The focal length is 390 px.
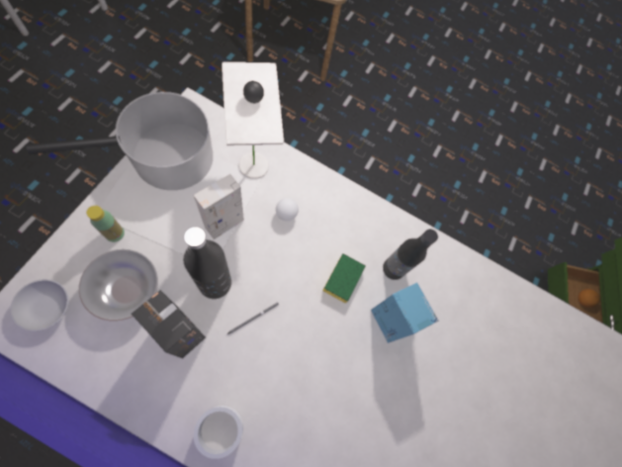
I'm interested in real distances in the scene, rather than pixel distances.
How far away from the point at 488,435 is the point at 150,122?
1097 millimetres

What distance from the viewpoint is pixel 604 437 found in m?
0.886

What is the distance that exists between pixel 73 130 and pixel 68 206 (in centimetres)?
36.9

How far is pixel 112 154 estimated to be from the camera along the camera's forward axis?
1.763 meters

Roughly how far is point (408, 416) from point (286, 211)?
1.785 ft

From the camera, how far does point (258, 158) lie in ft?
3.394

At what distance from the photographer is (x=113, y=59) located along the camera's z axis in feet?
6.380

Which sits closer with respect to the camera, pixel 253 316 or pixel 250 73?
pixel 250 73

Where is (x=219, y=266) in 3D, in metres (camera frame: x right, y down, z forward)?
(-0.169, 0.062, 0.729)

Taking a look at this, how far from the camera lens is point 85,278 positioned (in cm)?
84.0

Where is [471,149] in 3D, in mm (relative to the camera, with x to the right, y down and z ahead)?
(828, -430, 2017)

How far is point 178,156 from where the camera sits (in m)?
1.013

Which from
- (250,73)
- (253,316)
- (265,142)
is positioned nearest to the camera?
(265,142)

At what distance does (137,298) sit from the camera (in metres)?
0.876

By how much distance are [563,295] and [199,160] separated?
1601 mm

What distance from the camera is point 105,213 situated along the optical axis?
0.835 meters

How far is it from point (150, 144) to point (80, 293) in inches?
15.89

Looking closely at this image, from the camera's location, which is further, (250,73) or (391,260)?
(391,260)

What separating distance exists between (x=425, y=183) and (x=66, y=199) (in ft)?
5.214

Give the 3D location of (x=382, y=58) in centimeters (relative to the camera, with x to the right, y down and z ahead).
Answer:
(39.0, -94.7, 216.5)

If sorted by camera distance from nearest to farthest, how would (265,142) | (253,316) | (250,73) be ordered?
(265,142) → (250,73) → (253,316)

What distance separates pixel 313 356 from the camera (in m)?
0.878
